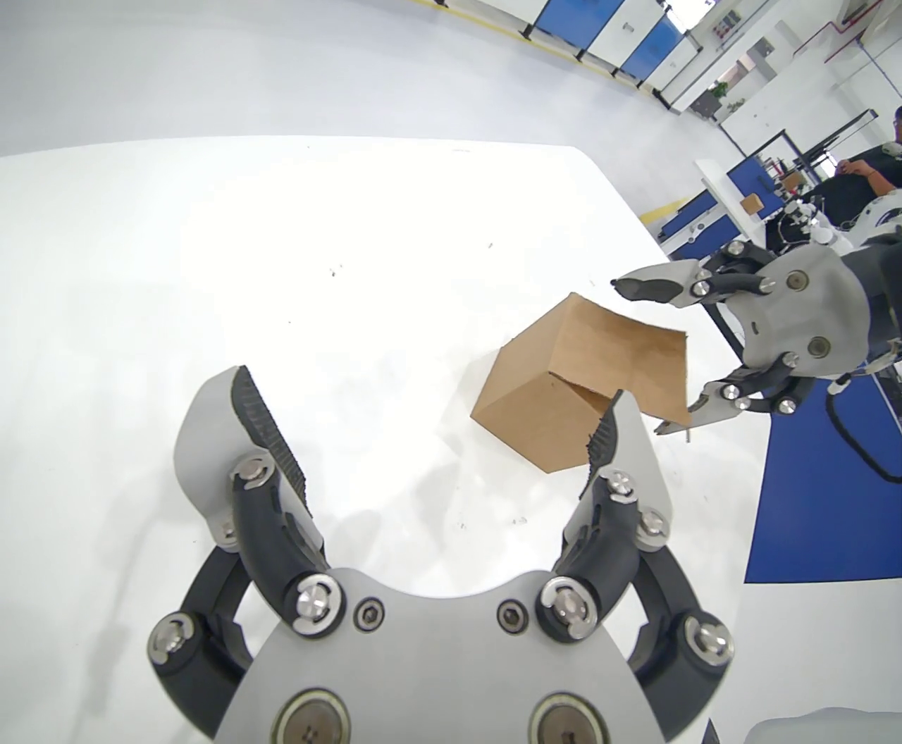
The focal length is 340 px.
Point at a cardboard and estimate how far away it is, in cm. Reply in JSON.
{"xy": [546, 394], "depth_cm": 20.1}
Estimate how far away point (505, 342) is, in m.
0.298
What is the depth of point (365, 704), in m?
0.048
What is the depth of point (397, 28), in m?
1.938
